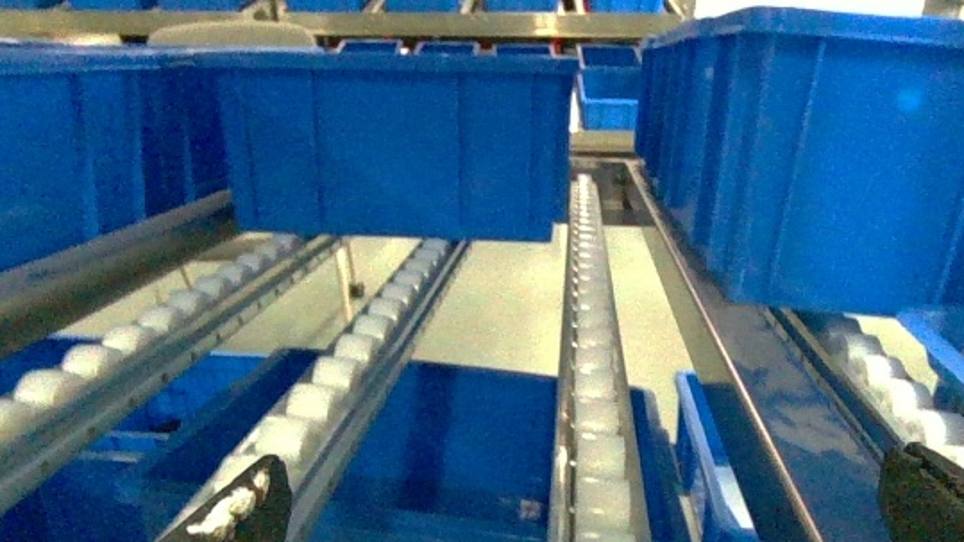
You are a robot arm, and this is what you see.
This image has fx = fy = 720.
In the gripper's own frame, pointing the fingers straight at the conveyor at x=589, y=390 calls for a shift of 2.6 centimetres to the right and 18.4 centimetres down.
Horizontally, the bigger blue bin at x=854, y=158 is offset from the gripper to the right.
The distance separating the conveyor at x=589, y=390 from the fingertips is 32.6 centimetres.
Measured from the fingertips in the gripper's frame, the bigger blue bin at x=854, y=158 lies 17.5 centimetres to the right, 6.0 centimetres down and 31.9 centimetres forward.
